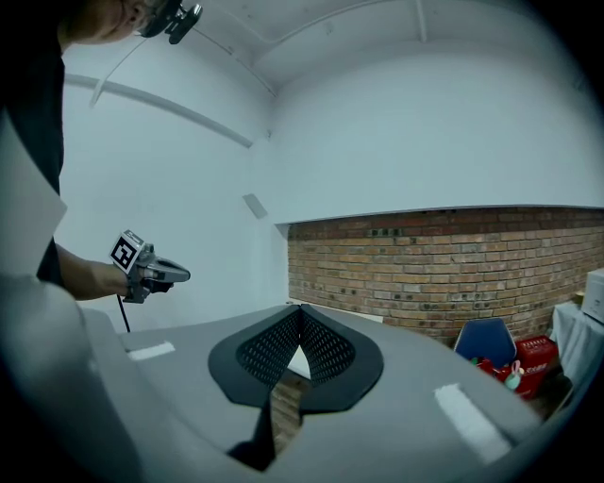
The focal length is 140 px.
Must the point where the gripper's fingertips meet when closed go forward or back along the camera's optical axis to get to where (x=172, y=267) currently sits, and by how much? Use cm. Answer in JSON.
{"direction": "forward", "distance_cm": 19.0}

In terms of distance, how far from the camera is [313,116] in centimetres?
97.5

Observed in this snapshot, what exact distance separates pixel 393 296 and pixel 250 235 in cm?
114.3

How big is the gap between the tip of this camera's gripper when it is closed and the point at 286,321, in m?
0.02

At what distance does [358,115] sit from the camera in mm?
780

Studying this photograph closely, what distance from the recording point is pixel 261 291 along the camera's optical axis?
113.2 cm

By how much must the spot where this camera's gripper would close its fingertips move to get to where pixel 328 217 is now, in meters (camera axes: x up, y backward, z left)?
(0.186, -0.796, -0.179)

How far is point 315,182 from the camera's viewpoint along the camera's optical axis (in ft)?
3.12

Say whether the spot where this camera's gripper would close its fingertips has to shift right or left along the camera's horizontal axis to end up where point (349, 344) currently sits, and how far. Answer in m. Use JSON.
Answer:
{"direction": "right", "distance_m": 0.031}

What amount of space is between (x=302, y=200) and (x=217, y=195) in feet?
2.05

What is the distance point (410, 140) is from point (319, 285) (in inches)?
45.67

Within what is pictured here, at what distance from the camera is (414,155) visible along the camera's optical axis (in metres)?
0.61

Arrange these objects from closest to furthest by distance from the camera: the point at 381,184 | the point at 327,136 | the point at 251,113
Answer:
the point at 381,184
the point at 327,136
the point at 251,113

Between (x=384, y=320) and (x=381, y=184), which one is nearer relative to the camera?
(x=381, y=184)

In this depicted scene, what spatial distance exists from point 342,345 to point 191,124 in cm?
140.1

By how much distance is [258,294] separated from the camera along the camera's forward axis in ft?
3.79

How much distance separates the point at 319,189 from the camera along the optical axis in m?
0.94

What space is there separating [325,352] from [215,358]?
0.204ft

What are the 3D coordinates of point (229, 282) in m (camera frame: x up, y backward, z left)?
(-0.334, -0.981, 0.543)

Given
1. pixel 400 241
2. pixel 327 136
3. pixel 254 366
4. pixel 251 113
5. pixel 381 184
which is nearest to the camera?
pixel 254 366

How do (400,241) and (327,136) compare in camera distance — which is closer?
(400,241)

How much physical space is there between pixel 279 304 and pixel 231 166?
1221 millimetres

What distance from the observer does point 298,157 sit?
1.04 metres

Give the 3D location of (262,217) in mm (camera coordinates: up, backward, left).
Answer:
(175, -1178, 333)

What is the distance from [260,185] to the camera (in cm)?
106.6

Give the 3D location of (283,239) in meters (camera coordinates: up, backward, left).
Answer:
(-0.009, -1.257, 0.165)

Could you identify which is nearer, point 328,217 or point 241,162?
point 328,217
